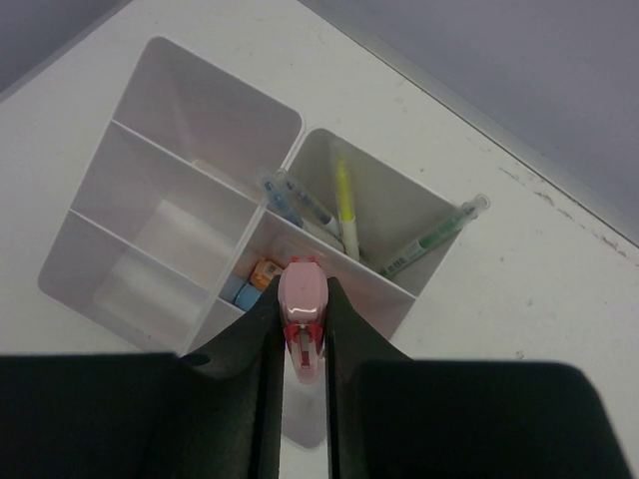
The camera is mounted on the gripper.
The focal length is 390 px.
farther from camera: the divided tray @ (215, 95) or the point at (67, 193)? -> The point at (67, 193)
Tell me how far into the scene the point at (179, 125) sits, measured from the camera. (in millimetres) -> 267 millimetres
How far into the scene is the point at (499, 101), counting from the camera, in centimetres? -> 37.9 centimetres
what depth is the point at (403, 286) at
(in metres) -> 0.234 metres
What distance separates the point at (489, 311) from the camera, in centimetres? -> 32.9 centimetres
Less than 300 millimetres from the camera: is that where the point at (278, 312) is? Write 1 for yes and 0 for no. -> 1
